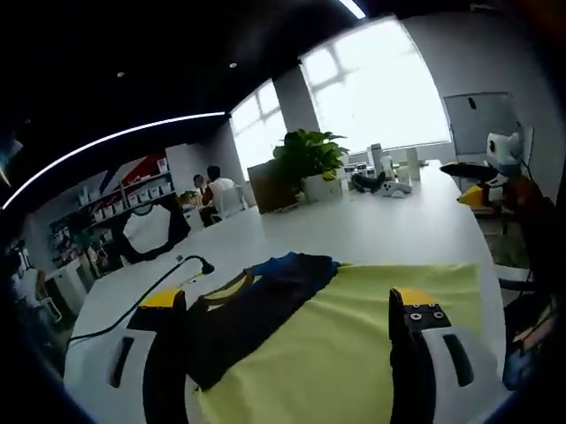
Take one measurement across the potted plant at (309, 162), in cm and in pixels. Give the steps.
True span: about 33.1 cm
Edge pixels: (305, 196), (313, 131)
Span in the image = sqrt((313 - 305)^2 + (196 - 131)^2) = 65 px
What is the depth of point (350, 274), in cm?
28.8
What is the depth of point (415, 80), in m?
1.399
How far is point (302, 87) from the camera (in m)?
2.416
